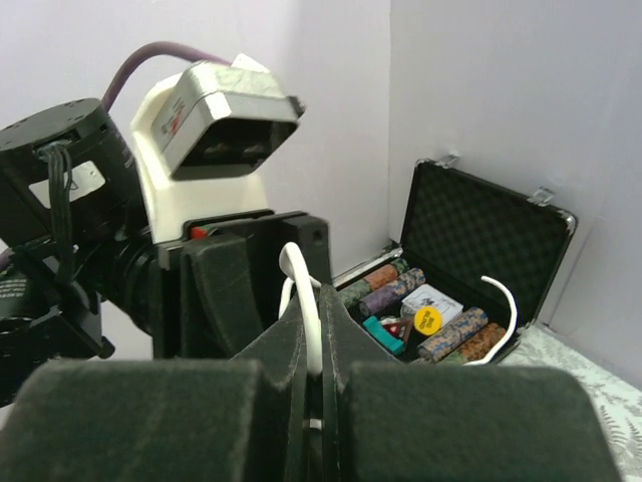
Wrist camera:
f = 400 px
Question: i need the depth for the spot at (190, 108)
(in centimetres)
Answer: About 13.2 cm.

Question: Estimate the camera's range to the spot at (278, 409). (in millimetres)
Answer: About 46 mm.

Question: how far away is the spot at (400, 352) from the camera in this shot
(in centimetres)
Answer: About 65.2 cm.

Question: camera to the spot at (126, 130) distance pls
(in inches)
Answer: About 20.6 in.

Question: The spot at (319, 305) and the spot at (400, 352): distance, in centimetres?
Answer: About 56.4 cm.

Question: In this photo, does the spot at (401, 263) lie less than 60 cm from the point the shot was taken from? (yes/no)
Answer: No.

